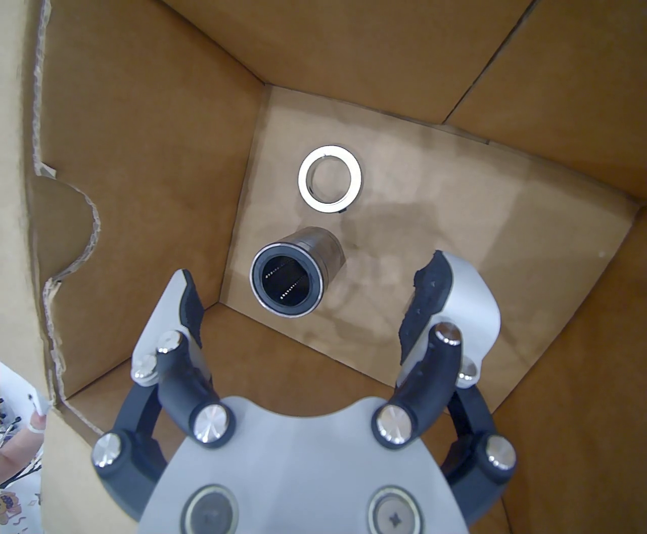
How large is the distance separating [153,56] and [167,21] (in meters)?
0.02

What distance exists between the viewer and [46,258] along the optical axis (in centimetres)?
10.3

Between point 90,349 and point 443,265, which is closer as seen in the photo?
point 443,265

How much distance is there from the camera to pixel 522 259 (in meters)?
0.17

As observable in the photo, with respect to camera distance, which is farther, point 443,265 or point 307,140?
point 307,140

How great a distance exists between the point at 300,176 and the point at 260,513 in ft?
0.60

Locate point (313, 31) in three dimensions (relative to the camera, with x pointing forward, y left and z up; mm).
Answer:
(96, -1, 99)

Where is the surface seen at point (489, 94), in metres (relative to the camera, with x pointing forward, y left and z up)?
(0.099, -0.080, 0.075)

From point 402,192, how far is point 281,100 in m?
0.12

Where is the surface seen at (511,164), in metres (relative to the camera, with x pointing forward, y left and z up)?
(0.153, -0.137, 0.066)

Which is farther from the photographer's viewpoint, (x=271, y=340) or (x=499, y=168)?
(x=271, y=340)

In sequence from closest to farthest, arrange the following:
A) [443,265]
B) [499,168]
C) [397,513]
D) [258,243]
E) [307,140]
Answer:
[397,513], [443,265], [499,168], [307,140], [258,243]

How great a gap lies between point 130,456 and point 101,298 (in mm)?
108

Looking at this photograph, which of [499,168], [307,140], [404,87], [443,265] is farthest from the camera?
[307,140]

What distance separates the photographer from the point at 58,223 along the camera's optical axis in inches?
4.00

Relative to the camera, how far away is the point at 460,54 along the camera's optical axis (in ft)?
0.26

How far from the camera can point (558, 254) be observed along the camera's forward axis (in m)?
0.16

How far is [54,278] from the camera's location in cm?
10.8

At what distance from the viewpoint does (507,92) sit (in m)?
0.09

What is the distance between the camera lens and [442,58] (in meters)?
0.09

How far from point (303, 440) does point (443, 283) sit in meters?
0.06

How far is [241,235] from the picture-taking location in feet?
0.76

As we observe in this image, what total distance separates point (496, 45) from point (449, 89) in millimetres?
44
